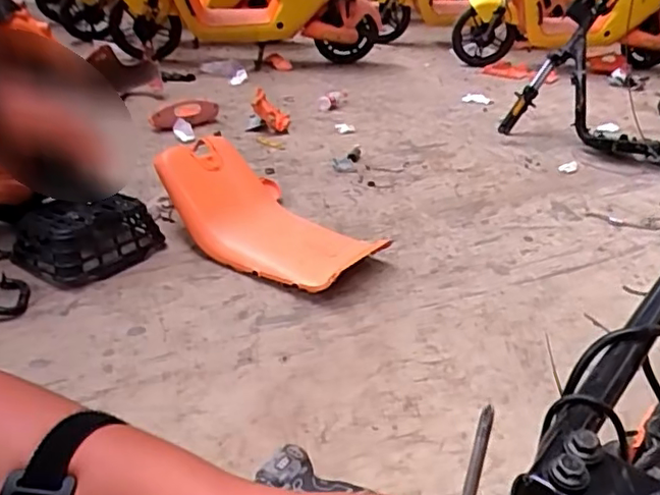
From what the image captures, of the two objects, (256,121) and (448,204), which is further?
(256,121)

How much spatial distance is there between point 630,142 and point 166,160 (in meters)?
1.950

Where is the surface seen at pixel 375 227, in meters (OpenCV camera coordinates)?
(0.141, -0.062, 1.881)

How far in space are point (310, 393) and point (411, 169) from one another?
1.320 meters

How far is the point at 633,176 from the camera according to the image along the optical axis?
2.434m

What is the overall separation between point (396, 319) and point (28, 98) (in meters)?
1.088

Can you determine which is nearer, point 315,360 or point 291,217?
point 315,360

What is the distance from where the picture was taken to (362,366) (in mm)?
1318

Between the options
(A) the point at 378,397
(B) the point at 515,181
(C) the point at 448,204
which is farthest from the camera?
(B) the point at 515,181

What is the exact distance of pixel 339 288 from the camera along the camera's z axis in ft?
5.101

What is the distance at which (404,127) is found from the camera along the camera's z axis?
273.2 cm

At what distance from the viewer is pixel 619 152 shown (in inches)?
102.23

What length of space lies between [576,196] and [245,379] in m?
1.557

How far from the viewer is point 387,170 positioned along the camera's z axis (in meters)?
2.319

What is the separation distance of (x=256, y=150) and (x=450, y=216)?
0.817 metres

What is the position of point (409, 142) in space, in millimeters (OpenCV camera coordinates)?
(343, -452, 2597)

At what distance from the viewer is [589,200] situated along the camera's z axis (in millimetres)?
2203

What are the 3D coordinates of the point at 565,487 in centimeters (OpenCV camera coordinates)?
(9.6, 9.8, 24.6)

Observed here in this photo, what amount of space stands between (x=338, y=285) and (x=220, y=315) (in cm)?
31.4

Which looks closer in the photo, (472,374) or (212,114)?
(472,374)

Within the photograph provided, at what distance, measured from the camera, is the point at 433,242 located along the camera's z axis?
1843 millimetres

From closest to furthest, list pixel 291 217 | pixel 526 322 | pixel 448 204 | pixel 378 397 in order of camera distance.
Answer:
pixel 378 397 → pixel 526 322 → pixel 291 217 → pixel 448 204

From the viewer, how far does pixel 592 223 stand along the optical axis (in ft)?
6.691
